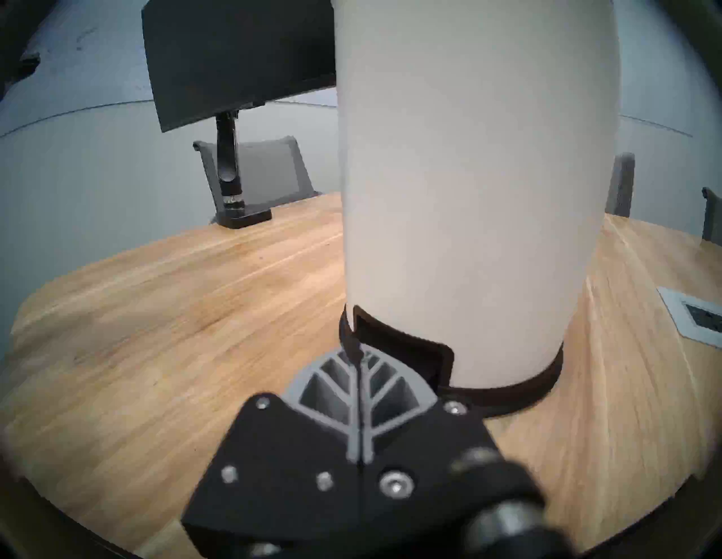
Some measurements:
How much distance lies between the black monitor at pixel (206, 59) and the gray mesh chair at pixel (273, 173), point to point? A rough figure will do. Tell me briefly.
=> Close to 26 inches.
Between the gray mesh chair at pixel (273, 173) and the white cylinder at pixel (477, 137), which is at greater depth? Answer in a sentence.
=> I'd go with the gray mesh chair.
